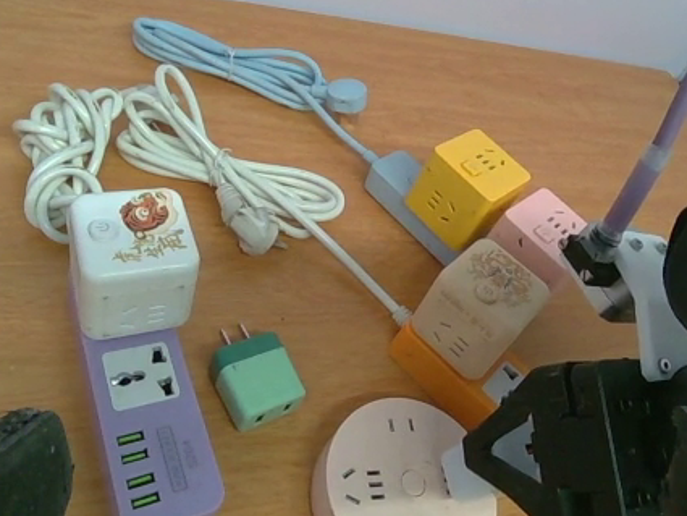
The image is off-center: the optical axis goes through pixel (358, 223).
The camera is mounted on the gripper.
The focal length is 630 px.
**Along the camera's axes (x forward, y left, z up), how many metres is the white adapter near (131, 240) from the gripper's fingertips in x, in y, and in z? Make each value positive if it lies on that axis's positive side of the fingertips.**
[0.216, 0.113, 0.026]

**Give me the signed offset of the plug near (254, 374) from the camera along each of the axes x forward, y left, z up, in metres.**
[0.357, 0.059, -0.085]

